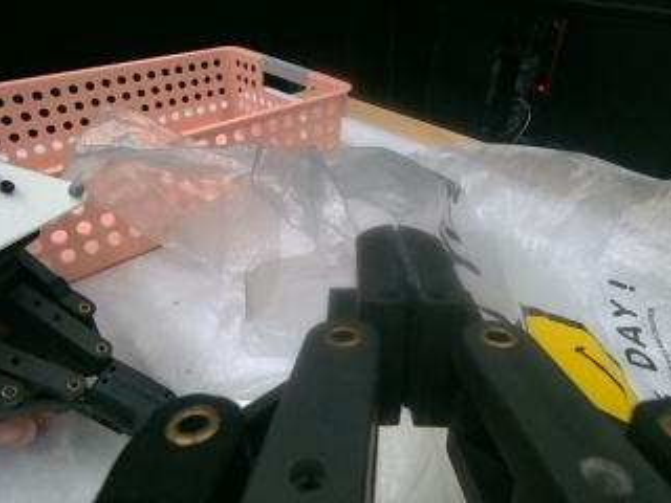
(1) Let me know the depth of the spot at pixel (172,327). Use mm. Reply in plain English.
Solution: Its depth is about 280 mm.
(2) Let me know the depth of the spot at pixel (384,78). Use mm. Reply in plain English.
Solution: Its depth is about 1551 mm.
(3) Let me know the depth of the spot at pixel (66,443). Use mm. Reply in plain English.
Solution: Its depth is about 221 mm.
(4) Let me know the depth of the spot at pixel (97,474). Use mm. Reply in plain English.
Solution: Its depth is about 208 mm.
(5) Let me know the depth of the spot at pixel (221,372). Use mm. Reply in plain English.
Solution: Its depth is about 251 mm.
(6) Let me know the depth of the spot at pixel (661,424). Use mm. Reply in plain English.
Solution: Its depth is about 54 mm.
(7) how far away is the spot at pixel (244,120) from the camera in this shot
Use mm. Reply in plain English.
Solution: Its depth is about 340 mm.
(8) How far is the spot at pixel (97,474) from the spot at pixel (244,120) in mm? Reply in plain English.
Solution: Just about 240 mm.
